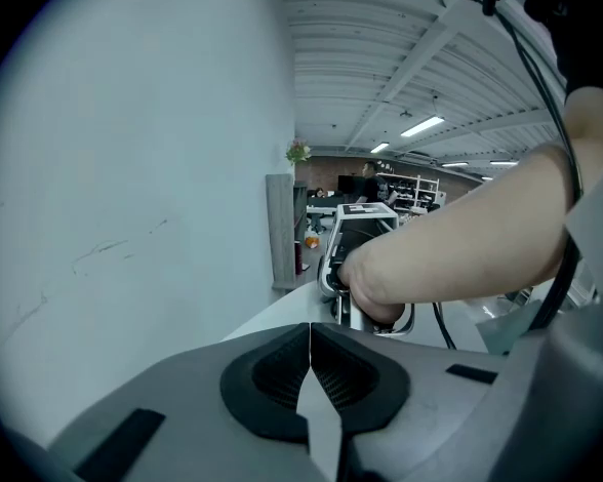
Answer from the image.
Between the point at column 398, row 311 and the point at column 231, row 249, the one lying at greater depth is the point at column 231, row 249.
In this photo, of the point at column 425, row 166 and the point at column 250, row 154, the one closer to the camera is the point at column 250, row 154.
The depth of the point at column 390, row 147 is 436.0 centimeters.
The scene depth at the point at column 172, row 295 is 23.5 centimeters.
Seen from the camera, the point at column 370, row 315 lies at a depth of 13.5 centimeters.
Straight-line distance, the point at column 390, row 147 to the point at column 370, row 315: 611.2 centimeters.
